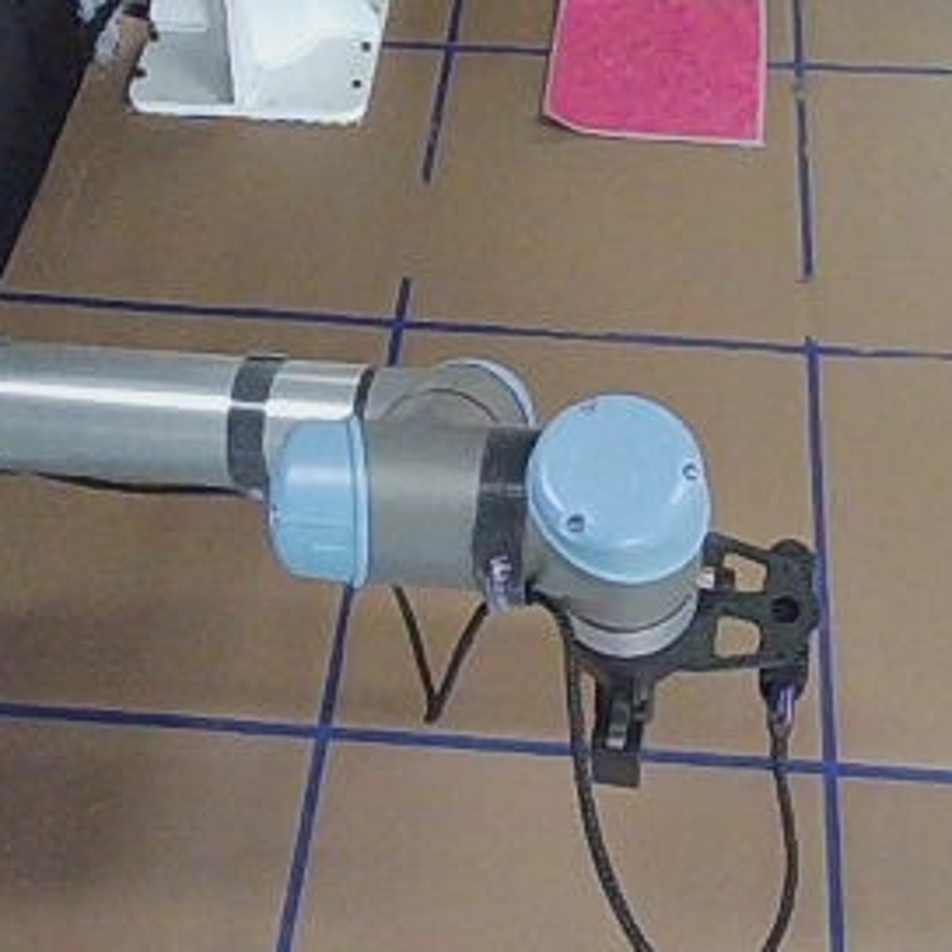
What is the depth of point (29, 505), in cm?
113.5
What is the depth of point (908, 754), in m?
1.010
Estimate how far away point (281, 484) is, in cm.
57.1
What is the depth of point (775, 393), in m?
1.204
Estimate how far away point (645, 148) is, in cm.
138.6
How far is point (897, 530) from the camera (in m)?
1.125
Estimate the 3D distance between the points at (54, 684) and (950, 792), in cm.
71.3
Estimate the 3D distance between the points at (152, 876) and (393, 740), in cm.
20.0
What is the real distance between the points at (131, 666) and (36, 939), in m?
0.210
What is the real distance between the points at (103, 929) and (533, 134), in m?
0.861
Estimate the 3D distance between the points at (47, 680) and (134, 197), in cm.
52.5
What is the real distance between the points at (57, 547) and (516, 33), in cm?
76.7
